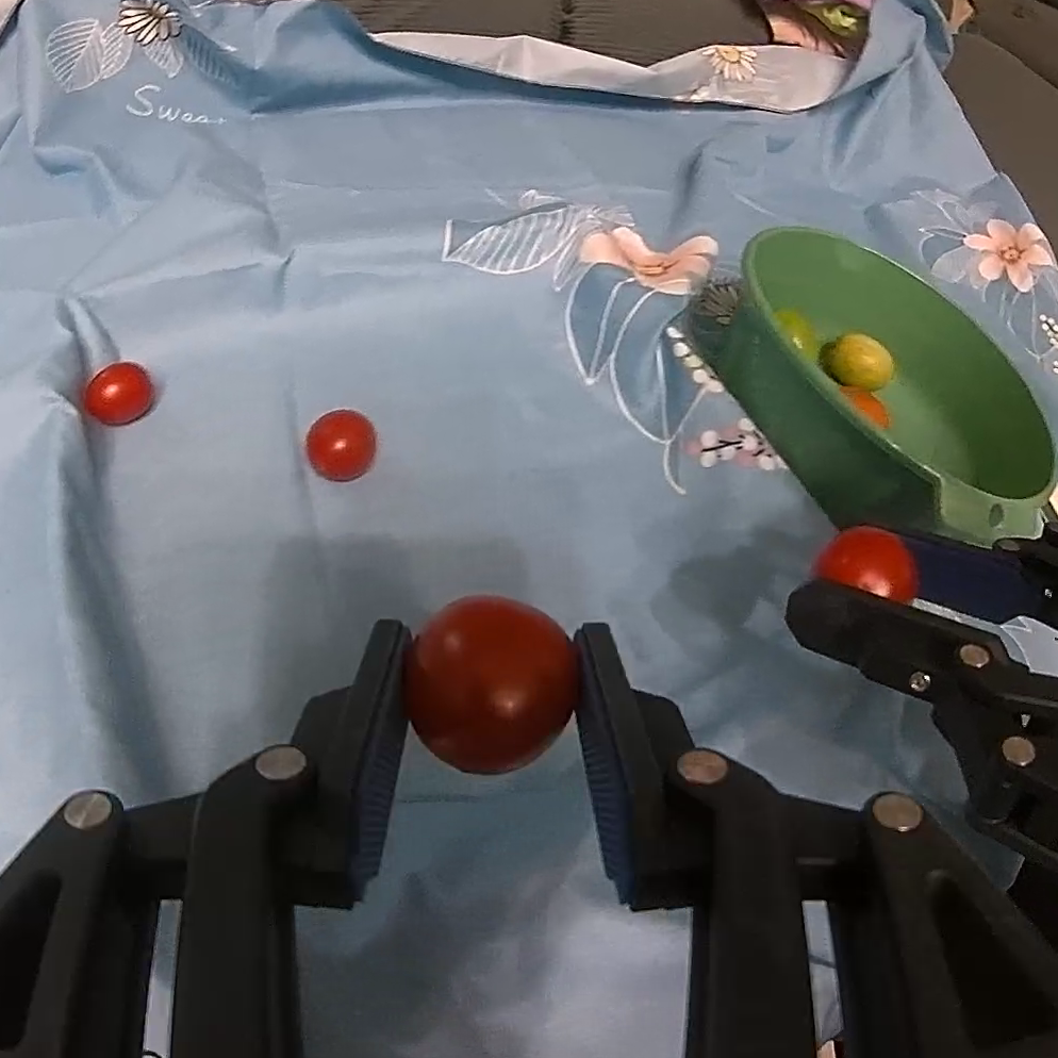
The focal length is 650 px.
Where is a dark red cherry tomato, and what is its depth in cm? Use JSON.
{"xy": [341, 442], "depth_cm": 24.4}
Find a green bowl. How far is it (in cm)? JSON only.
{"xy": [962, 461], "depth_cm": 33.0}
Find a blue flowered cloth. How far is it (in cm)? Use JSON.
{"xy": [270, 254], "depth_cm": 28.9}
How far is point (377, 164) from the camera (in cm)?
41.9
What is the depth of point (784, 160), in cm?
58.3
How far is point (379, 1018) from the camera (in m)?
0.122
